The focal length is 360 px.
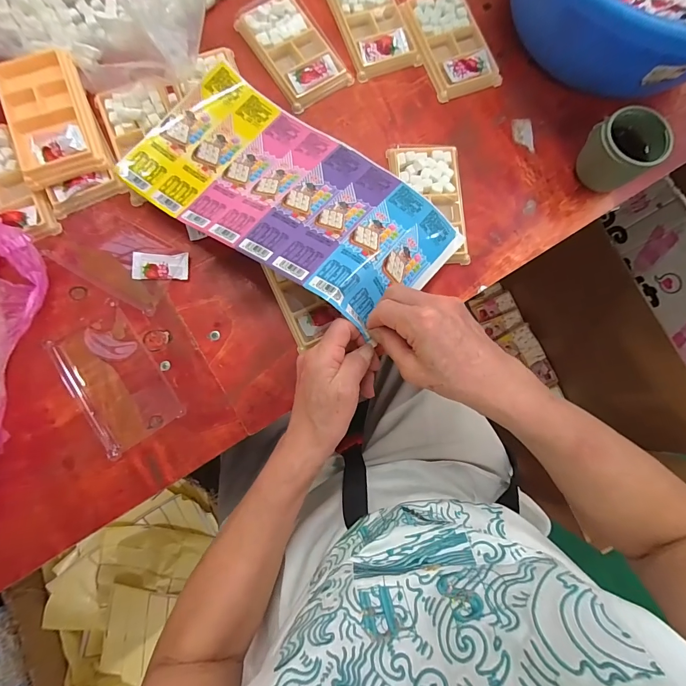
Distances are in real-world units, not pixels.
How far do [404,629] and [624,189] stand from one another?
0.501 metres

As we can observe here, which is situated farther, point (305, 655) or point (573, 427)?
point (573, 427)

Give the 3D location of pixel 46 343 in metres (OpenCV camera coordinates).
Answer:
(-0.297, 0.000, 0.363)

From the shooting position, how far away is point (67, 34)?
412mm

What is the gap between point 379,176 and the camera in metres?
0.382

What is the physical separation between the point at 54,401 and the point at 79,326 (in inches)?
3.12

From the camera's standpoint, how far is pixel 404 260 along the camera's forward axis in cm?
35.4

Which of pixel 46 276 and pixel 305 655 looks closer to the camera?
pixel 305 655

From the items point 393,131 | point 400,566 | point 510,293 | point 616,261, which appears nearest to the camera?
point 400,566

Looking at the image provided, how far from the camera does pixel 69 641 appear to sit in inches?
29.28

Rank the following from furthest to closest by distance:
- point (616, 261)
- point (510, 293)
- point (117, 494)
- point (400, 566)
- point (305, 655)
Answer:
point (510, 293), point (616, 261), point (117, 494), point (400, 566), point (305, 655)

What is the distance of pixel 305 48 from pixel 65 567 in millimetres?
1057

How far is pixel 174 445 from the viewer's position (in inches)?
14.03

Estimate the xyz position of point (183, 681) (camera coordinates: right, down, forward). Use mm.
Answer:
(-110, 234, 249)

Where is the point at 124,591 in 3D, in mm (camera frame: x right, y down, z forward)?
(-453, 515, 747)

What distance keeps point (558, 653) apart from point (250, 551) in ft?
0.679

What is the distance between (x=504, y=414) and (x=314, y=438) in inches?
5.71

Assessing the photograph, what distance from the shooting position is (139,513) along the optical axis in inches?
30.88

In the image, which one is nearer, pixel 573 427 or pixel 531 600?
pixel 531 600

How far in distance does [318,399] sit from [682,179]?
112.0cm

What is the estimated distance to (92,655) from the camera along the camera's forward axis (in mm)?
774

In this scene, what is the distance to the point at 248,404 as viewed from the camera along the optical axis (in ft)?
1.203

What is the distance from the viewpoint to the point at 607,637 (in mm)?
172
